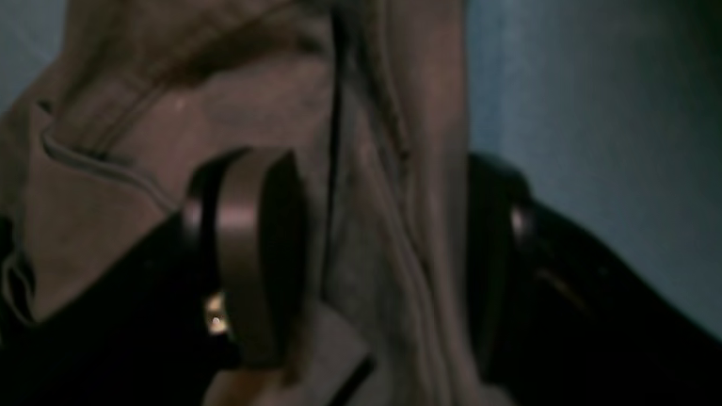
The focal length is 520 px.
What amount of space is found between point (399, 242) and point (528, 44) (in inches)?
1.94

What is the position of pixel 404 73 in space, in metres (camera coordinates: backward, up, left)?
(-0.096, 0.024, -0.008)

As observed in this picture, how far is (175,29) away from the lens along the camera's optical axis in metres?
0.12

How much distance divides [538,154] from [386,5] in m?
0.04

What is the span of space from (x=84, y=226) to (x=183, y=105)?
0.184ft

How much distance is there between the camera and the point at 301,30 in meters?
0.11

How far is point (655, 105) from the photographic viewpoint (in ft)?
0.31

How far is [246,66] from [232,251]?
0.180 feet

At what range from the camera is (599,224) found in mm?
101

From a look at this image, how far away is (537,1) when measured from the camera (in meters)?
0.10

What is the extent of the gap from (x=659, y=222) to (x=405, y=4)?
62 millimetres

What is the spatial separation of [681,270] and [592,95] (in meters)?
0.04

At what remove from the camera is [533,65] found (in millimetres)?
106

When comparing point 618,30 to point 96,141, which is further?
point 96,141

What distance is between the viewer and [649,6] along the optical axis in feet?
0.31

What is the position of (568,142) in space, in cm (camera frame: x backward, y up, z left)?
(-10.3, 1.2, -4.2)

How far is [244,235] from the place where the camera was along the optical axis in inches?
3.20

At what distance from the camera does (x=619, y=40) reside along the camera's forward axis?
0.10 meters

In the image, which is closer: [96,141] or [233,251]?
[233,251]

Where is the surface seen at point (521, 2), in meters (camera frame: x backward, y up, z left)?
(-0.107, 0.042, -0.033)
